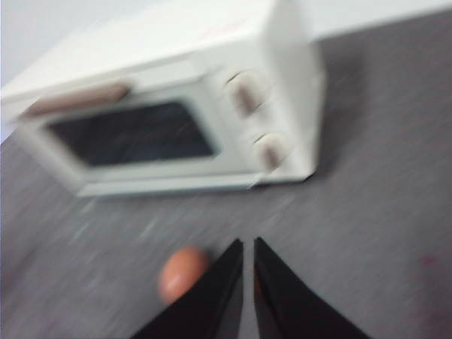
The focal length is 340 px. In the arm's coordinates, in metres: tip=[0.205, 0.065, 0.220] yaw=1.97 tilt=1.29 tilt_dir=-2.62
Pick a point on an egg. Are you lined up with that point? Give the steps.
Egg: pixel (182, 272)
Going straight down, the gripper lands: below the picture
Gap right in the picture ≈ -0.135 m
Gap up in the picture ≈ 0.122 m
Picture right, in the arm's axes = (cos(yaw), sin(yaw)) = (cos(1.97), sin(1.97)) = (-0.389, 0.921)
Picture up, in the arm's axes = (-sin(yaw), cos(yaw)) = (-0.921, -0.389)
Move = gap right × picture right + gap up × picture up = -0.135 × (-0.389, 0.921) + 0.122 × (-0.921, -0.389) = (-0.060, -0.172) m
Target = tip + move = (0.205, 0.065) + (-0.060, -0.172) = (0.145, -0.107) m
Length of the move = √((-0.060)² + (-0.172)²) = 0.182 m
Lined up (within 0.02 m)? 0.182 ≥ 0.02, so no
